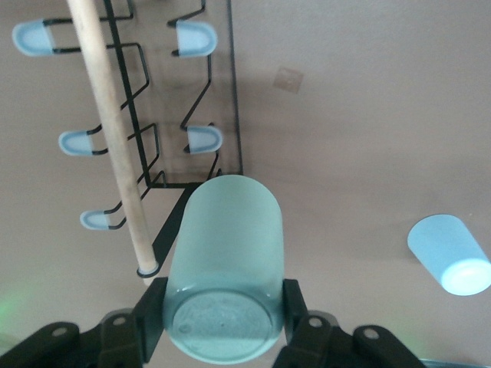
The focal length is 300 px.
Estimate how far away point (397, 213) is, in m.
0.40
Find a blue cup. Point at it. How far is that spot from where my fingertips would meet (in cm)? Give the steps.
Where the fingertips would meet: at (227, 293), depth ~ 16.4 cm
Blue cup: at (440, 241), depth ~ 36.3 cm
Forward = object depth - fingertip depth = 36.3 - 16.4 = 19.9 cm
Right of the fingertips ~ 24.9 cm
Down from the fingertips ~ 0.9 cm
Straight-line distance = sqrt(forward**2 + right**2 + down**2) = sqrt(19.9**2 + 24.9**2 + 0.9**2) = 31.9 cm
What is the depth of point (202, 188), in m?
0.19
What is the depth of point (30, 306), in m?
0.55
